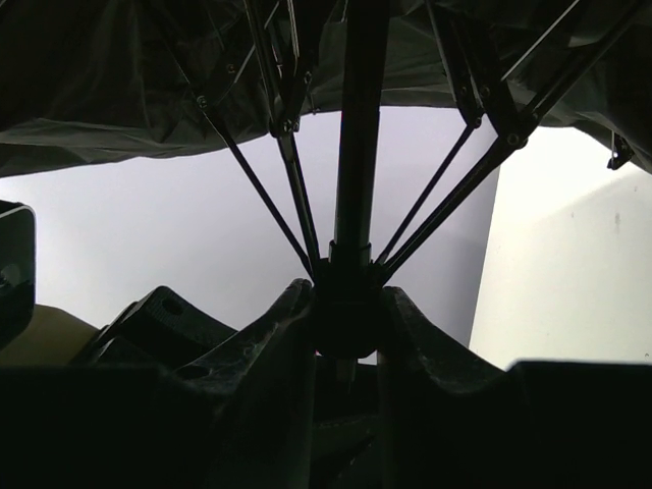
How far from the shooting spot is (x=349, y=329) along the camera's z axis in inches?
5.22

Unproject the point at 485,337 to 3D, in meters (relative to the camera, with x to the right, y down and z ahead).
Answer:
(0.235, 0.137, 0.632)

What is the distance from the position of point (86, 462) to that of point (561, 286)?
56.4 cm

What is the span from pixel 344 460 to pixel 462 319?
24.88 inches

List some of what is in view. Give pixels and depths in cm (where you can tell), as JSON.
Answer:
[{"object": "black runner", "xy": [343, 317], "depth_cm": 13.2}, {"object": "ribs", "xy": [265, 195]}, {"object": "shaft", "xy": [360, 122], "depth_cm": 11.6}]

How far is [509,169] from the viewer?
0.71m

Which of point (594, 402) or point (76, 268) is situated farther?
point (76, 268)

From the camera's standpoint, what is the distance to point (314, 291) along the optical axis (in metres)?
0.14

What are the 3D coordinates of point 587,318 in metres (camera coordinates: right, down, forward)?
(0.282, 0.080, 0.453)

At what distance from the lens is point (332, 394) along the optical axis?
0.14 meters

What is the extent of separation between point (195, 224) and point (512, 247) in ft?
1.55

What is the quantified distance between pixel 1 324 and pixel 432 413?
0.15m

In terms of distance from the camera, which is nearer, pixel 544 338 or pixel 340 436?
pixel 340 436

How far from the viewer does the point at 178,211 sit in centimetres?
66.6

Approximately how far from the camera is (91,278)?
2.035 feet

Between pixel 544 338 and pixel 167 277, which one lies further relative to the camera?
pixel 167 277

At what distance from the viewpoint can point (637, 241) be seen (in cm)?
42.0

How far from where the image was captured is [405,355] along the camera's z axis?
0.09 meters
